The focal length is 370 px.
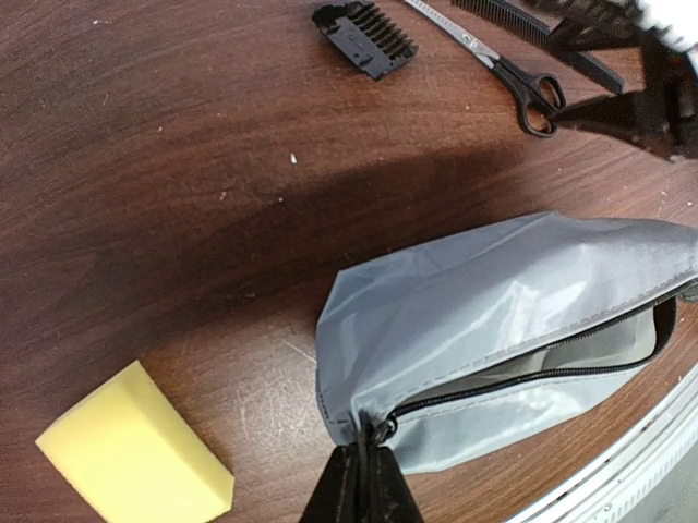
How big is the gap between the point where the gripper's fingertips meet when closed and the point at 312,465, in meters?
0.114

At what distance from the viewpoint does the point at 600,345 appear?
0.428 ft

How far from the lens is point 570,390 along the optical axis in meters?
0.120

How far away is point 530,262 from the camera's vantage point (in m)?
0.116

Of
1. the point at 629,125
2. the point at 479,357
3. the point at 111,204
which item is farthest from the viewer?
the point at 111,204

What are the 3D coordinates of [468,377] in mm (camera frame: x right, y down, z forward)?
(34, 32, 106)

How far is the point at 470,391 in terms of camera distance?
106mm

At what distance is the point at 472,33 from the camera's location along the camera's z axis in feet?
0.640

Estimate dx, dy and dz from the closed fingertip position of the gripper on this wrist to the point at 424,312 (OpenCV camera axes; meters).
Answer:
(0.019, -0.041, 0.016)

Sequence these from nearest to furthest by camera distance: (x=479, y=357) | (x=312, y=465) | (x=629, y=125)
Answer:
(x=479, y=357) < (x=629, y=125) < (x=312, y=465)

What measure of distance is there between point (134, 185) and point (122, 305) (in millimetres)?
61

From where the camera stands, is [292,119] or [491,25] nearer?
[292,119]

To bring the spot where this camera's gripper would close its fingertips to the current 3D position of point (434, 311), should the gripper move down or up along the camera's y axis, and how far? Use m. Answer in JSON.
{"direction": "up", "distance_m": 0.041}

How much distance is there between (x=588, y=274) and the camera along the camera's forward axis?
0.111 meters

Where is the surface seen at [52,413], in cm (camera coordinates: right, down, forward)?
(-17.6, 8.1, 14.9)

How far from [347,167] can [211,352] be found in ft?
0.383

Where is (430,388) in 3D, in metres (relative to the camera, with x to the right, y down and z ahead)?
(0.019, 0.032, 0.096)

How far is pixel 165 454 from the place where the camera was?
13.9 cm

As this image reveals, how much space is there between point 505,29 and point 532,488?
0.338 metres

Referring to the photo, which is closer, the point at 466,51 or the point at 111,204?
the point at 111,204

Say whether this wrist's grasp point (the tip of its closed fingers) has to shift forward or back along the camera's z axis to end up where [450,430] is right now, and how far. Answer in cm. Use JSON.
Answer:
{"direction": "forward", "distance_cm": 1.7}

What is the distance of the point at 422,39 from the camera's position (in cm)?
18.7

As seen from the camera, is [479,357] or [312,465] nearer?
[479,357]

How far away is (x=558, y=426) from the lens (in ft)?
0.757

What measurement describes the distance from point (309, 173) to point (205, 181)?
2.05 inches

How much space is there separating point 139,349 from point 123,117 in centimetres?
12.1

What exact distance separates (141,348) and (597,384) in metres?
0.212
